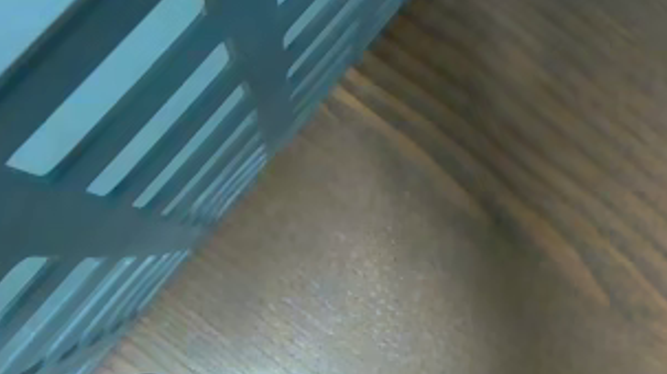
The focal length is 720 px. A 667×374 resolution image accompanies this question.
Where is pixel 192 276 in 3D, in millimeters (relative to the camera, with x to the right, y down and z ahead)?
(-51, 33, 287)

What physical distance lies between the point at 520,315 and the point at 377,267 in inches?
2.38

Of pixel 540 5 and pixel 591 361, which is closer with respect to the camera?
pixel 591 361

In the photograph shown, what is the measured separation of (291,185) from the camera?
0.29 m

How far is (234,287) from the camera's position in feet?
0.94

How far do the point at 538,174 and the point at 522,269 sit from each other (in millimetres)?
40

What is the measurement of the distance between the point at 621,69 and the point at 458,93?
0.07 m

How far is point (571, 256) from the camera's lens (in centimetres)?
28.3

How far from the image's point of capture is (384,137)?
0.960ft

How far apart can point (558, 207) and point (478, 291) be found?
4.8 cm

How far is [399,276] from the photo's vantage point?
28.4 centimetres

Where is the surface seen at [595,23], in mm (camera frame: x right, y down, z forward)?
(115, -72, 298)

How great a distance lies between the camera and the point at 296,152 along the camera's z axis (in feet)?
0.96

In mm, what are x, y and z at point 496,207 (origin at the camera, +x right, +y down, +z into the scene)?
(67, 9, 287)

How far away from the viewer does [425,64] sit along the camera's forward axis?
29.7 centimetres

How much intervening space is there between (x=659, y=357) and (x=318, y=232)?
14.8 centimetres

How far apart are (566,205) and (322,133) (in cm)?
10.5

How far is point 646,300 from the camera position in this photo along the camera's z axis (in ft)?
0.92

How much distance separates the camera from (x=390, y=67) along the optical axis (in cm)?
29.7

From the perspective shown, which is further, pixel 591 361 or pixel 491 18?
pixel 491 18
